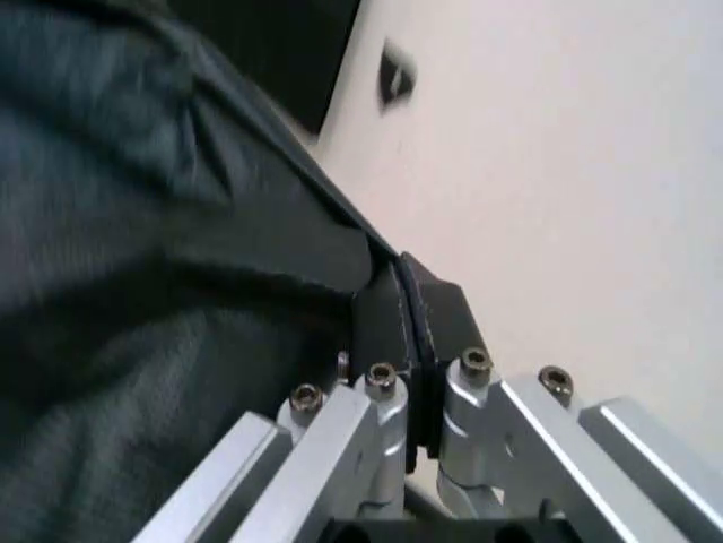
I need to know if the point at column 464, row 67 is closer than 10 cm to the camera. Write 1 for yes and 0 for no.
0
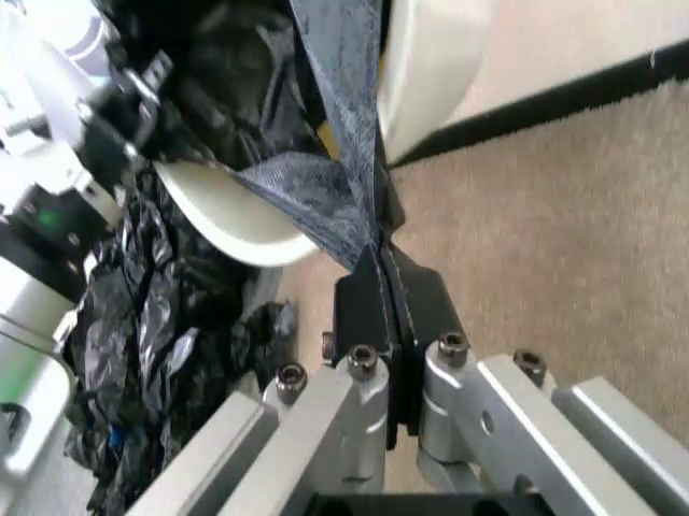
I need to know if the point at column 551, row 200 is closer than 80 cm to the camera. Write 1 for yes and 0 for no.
1
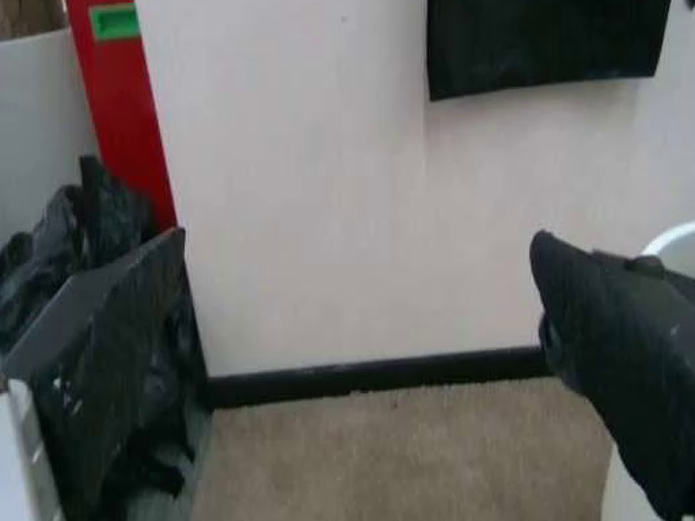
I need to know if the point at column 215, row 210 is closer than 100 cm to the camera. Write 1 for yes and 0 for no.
1
